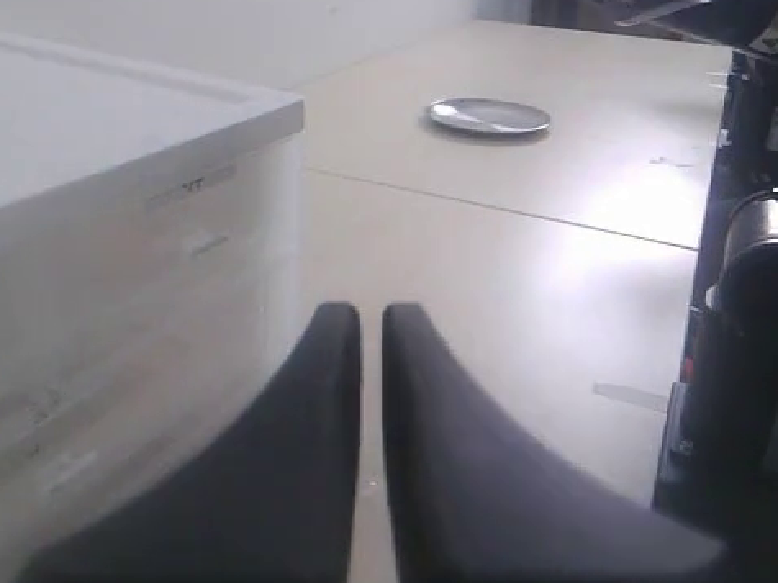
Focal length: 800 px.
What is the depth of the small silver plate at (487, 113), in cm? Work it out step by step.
True size ≈ 18.2 cm
Opposite edges: (426, 114), (548, 121)
Size in pixels = √((548 - 426)² + (121 - 114)²) = 122 px
Depth = focal length × true size / size in pixels = 800 × 18.2 / 122 = 119.3 cm
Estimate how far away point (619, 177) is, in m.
1.000
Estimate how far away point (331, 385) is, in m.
0.087
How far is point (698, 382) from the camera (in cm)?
49.7
